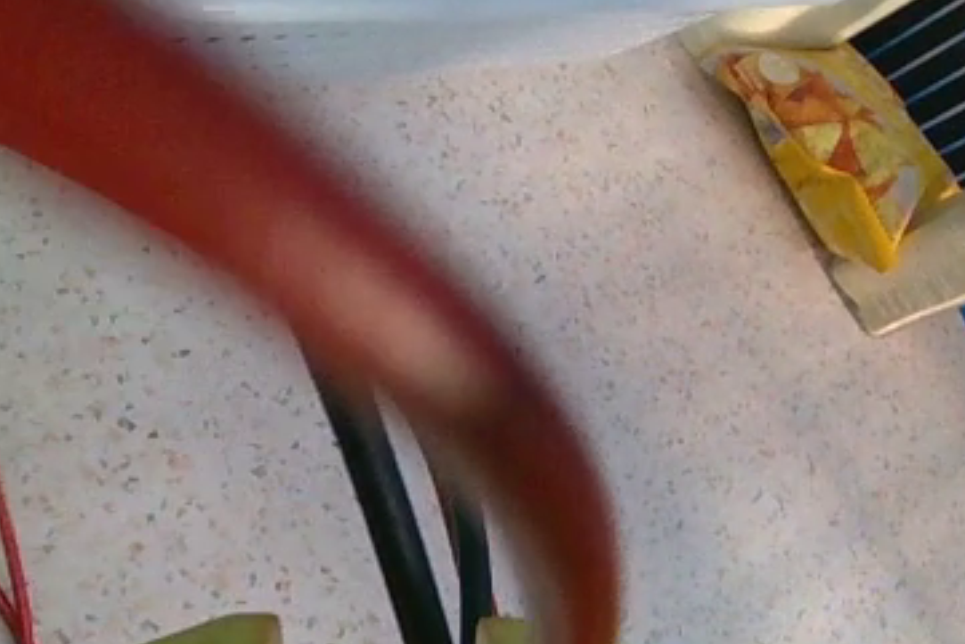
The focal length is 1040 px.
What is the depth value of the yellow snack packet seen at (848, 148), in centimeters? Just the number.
47.6
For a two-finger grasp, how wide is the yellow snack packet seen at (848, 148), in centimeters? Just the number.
10.4
